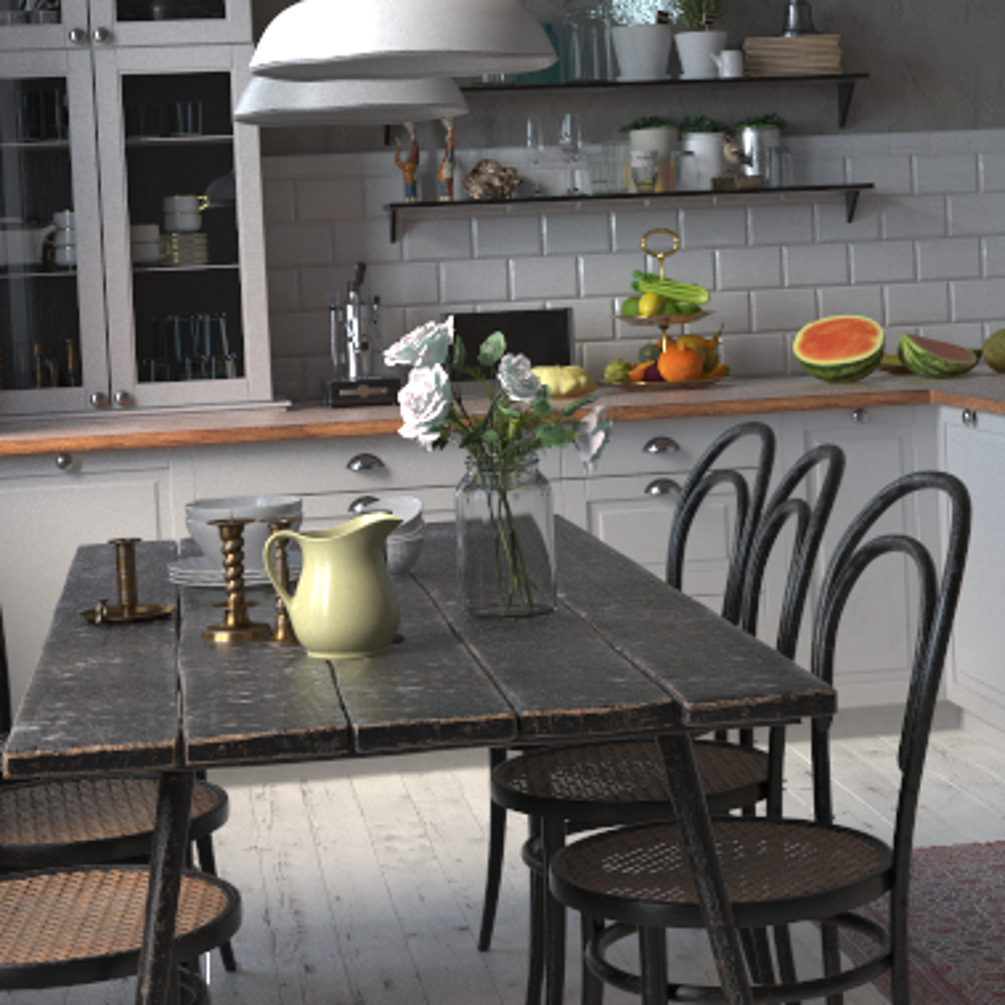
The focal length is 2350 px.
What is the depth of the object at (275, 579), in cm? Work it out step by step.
Opposite edges: (285, 517), (278, 642)
Actual span: about 16.4 cm
Span in pixels = sqrt((285 - 278)^2 + (642 - 517)^2) = 125 px
Depth = focal length * actual span / span in pixels = 2350 * 16.4 / 125 = 308.3 cm
